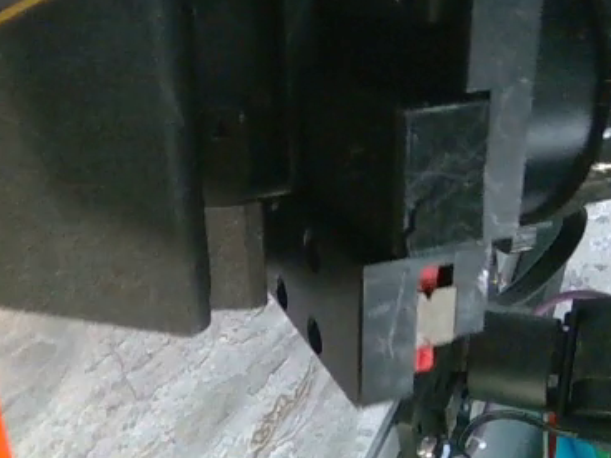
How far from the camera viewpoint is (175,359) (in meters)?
0.196

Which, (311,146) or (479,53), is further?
(311,146)

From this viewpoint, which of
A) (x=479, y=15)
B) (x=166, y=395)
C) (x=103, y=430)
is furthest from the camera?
(x=166, y=395)

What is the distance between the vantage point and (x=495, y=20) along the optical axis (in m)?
0.078

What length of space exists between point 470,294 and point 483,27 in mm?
39

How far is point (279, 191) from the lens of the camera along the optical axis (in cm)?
10.7

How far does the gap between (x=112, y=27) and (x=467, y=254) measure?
0.057 metres

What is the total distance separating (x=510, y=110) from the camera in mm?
83

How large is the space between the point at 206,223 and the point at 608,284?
0.708 m

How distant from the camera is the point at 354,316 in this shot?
9.0 centimetres

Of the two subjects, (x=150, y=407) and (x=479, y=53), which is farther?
(x=150, y=407)

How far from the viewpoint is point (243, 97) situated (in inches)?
3.95

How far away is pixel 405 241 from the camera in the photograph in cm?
8.5

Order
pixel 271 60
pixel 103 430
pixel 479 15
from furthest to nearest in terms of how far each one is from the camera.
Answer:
1. pixel 103 430
2. pixel 271 60
3. pixel 479 15

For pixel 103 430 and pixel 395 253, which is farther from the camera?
pixel 103 430

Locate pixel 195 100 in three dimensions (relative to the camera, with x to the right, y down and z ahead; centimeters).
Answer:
(-1.6, -1.9, 9.5)

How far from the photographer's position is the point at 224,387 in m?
0.220

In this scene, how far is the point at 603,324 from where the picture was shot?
39.5 centimetres

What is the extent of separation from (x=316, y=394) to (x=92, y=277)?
20.2cm

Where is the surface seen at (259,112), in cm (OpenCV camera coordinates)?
(-0.7, -1.8, 10.2)

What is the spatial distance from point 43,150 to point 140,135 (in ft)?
0.044

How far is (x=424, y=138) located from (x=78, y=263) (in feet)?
0.171

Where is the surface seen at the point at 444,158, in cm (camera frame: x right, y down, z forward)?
(1.7, -0.9, 8.2)
